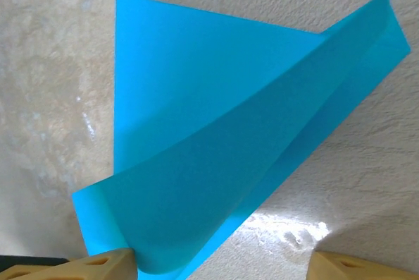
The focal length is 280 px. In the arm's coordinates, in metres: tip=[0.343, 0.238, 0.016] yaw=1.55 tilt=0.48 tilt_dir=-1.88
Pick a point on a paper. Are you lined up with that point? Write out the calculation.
Paper: pixel (212, 134)
Spot straight below the gripper: (238, 243)
Gap right in the picture ≈ -0.006 m
Gap up in the picture ≈ 0.043 m
Picture right, in the arm's axes = (cos(yaw), sin(yaw)) = (cos(1.55), sin(1.55)) = (0.021, 1.000)
Picture up, in the arm's axes = (-sin(yaw), cos(yaw)) = (-1.000, 0.021)
Move = gap right × picture right + gap up × picture up = -0.006 × (0.021, 1.000) + 0.043 × (-1.000, 0.021) = (-0.043, -0.005) m
Goal = tip + move = (0.343, 0.238) + (-0.043, -0.005) = (0.300, 0.233) m
Distance to move = √((-0.043)² + (-0.005)²) = 0.043 m
Lined up (within 0.02 m)? 0.043 ≥ 0.02, so no
